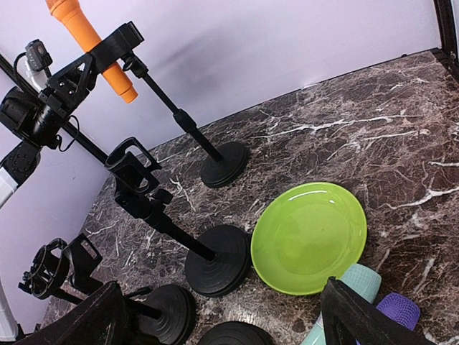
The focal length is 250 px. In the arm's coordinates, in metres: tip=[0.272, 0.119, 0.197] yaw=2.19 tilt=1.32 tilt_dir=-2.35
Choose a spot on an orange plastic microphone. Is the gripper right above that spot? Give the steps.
Orange plastic microphone: at (67, 11)
Where the gripper would land: (317, 333)
Error right in the picture ≈ -0.136 m
Error up in the picture ≈ 0.314 m
Picture right, in the arm's axes = (cos(yaw), sin(yaw)) = (cos(2.19), sin(2.19)) = (-0.580, 0.814)
Picture up, in the arm's axes = (-sin(yaw), cos(yaw)) = (-0.814, -0.580)
Move = error right · picture right + error up · picture up = -0.136 · (-0.580, 0.814) + 0.314 · (-0.814, -0.580) = (-0.177, -0.293) m
New position = tip + move = (0.272, 0.119) + (-0.177, -0.293) = (0.095, -0.174) m
Length of the move = √((-0.177)² + (-0.293)²) = 0.342 m
Lined up (within 0.02 m)? 0.342 ≥ 0.02, so no
